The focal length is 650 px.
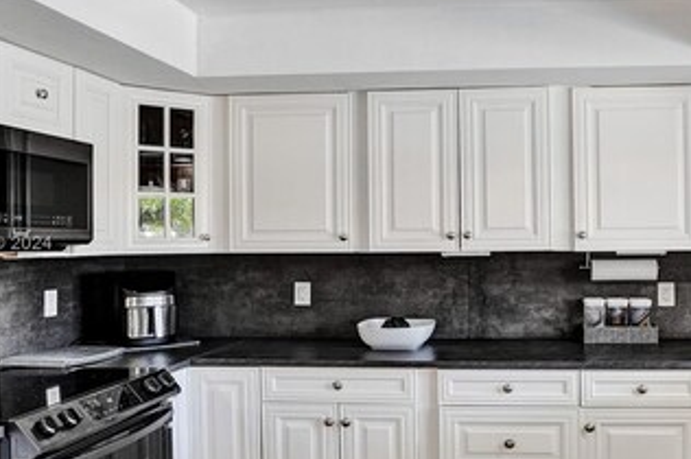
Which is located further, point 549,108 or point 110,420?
point 549,108

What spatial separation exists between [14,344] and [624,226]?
8.62 feet

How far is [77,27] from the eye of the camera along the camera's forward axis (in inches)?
92.7

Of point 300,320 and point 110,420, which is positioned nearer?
point 110,420

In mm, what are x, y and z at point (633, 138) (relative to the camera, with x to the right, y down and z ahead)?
(1291, -411, 2722)

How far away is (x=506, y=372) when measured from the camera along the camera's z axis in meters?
2.58

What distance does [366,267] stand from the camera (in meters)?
3.36

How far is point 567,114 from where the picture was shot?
9.22ft

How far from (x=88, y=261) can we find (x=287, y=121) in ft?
3.93

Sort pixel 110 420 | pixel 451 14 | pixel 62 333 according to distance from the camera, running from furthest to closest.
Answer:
pixel 62 333, pixel 451 14, pixel 110 420

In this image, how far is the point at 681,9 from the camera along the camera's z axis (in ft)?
8.03

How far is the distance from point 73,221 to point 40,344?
2.42 ft

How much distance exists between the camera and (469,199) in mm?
2901

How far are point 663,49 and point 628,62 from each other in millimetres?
149

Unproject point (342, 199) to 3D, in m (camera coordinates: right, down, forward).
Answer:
(0.00, -0.14, 3.09)

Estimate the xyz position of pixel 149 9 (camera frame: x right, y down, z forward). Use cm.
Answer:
(-72, -84, 269)

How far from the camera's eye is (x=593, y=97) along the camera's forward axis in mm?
2764

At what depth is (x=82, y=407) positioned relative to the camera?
7.16 ft

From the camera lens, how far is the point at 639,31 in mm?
2485

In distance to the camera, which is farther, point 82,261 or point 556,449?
point 82,261

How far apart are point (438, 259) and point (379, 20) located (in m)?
1.18

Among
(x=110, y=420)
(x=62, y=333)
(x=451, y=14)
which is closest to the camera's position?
(x=110, y=420)

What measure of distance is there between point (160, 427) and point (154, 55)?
4.66 feet
